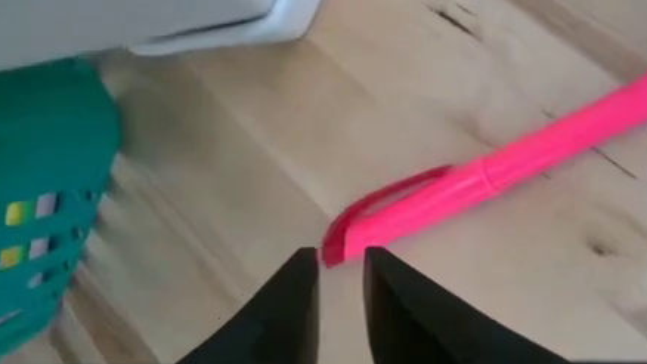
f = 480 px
point <293, 176> distance from lens:
7.1 inches
point <535, 159> z distance from camera:
5.1 inches
more distant of point <466, 351> / point <146, 33>:
point <146, 33>
